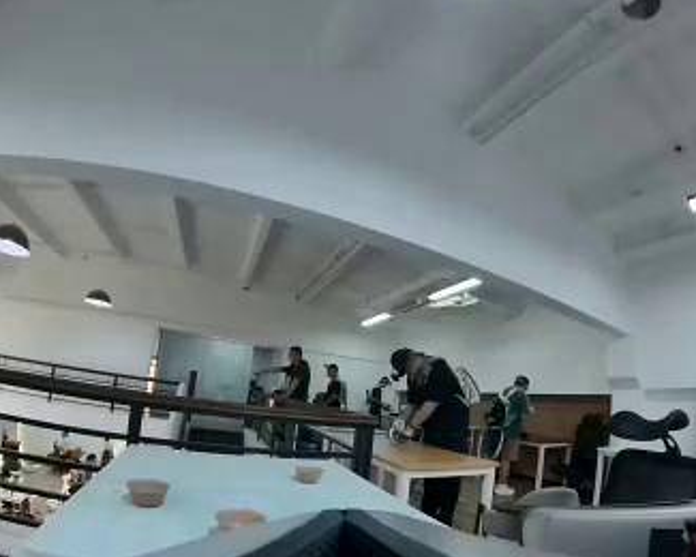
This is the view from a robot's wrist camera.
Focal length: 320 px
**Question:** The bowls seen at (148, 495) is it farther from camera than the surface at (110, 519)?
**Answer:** yes

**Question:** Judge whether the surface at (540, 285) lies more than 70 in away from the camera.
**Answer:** yes

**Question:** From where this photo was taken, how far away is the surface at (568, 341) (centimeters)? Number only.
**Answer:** 412.4

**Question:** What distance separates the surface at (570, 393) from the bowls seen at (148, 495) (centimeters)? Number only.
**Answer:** 493.4

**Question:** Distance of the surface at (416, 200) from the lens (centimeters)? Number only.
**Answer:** 225.6

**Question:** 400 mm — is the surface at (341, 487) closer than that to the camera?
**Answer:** no

